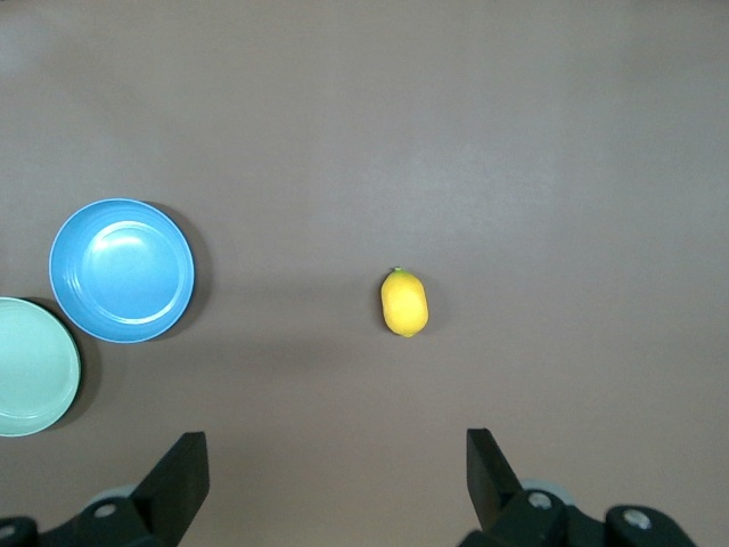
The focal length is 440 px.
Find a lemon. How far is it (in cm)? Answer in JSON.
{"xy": [403, 293], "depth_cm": 56.8}
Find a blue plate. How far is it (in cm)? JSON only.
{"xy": [120, 264], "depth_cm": 61.3}
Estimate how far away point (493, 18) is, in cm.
58.1
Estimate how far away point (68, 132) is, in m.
0.602
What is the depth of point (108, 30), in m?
0.588
